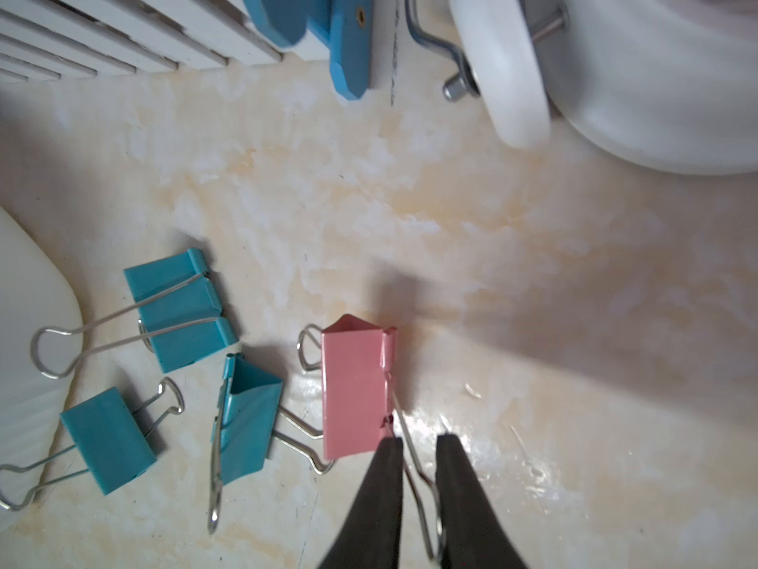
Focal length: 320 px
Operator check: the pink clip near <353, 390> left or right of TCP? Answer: To reach the pink clip near <353, 390>, the hand has to go left.
